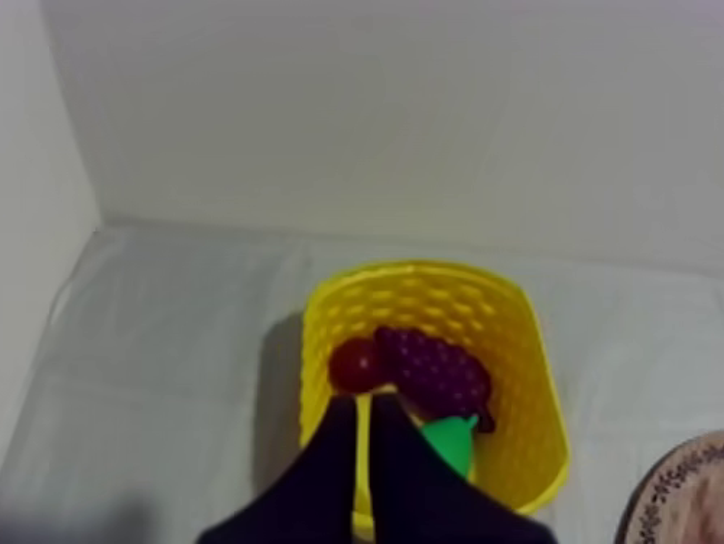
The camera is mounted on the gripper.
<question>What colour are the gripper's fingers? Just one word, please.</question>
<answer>Black</answer>
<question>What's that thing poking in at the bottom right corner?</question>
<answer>It's a round, brownish, plate-like object with a dark pattern around its rim, partly cut off by the edge of the photo.</answer>
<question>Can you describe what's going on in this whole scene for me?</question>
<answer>A yellow basket sits on a pale grey surface against a plain light wall, holding a dark purple bunch of grapes, a round red item and a green item with a stem. Dark gripper fingers reach in from the bottom of the view, and part of a round object with a patterned rim shows at the lower right.</answer>
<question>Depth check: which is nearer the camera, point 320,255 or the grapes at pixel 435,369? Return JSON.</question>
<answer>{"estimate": "grapes at pixel 435,369"}</answer>
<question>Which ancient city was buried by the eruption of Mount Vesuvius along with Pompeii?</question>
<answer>Herculaneum was buried in the same eruption, in 79 AD.</answer>
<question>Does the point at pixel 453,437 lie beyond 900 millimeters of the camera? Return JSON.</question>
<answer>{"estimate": false}</answer>
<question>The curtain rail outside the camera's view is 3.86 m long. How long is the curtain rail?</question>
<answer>The curtain rail is 3.86 m long.</answer>
